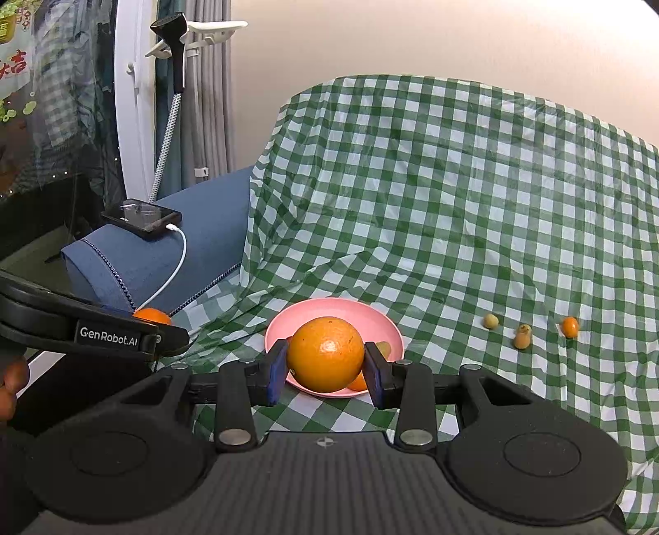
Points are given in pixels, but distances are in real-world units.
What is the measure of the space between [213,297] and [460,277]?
487mm

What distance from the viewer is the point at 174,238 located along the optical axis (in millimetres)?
433

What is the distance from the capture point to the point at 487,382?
0.263 ft

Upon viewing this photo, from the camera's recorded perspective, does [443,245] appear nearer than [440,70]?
Yes

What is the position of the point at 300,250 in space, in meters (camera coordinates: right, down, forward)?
(-0.058, -0.055, 0.672)

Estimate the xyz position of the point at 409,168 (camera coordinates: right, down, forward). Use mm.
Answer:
(199, -259, 696)

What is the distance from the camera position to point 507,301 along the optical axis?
0.543m

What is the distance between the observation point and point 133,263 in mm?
373

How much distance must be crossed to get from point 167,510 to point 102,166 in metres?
2.142

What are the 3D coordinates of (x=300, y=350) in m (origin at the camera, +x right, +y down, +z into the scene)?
(-0.011, 0.031, 0.123)

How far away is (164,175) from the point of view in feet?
2.899

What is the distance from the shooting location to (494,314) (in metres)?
0.523

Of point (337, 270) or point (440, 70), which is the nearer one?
point (337, 270)

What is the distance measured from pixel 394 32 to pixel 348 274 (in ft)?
2.509

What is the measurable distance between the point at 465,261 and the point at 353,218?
0.917 feet

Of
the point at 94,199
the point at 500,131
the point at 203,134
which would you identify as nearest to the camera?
the point at 500,131

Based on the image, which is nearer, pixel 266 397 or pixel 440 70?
pixel 266 397

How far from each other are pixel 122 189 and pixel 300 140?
0.805 m

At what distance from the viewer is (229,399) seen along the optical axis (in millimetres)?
73

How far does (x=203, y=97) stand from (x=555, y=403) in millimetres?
1267

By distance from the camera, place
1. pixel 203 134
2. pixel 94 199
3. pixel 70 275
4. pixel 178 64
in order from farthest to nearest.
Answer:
pixel 94 199, pixel 203 134, pixel 178 64, pixel 70 275

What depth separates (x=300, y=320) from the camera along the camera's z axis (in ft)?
1.612

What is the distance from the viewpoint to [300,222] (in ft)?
2.352
